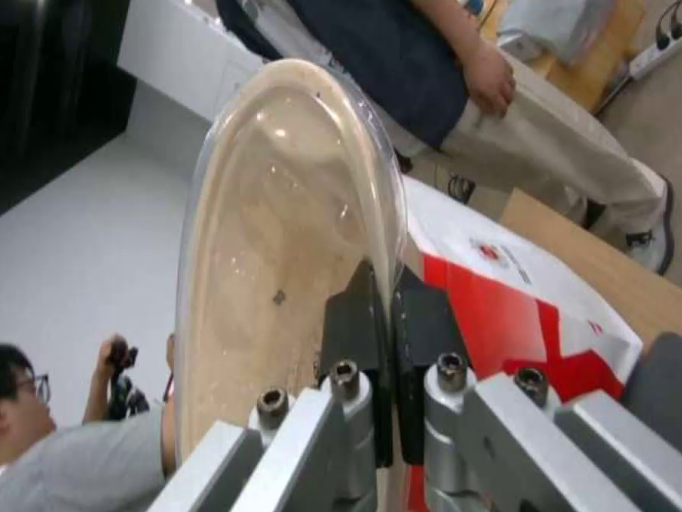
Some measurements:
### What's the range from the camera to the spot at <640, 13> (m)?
1.215

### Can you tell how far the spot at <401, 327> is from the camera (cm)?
10.9

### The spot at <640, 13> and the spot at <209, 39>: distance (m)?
4.229

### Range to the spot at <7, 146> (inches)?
143.3

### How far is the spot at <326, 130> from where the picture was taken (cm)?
15.0

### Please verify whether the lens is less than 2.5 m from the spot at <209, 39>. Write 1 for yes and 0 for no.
0

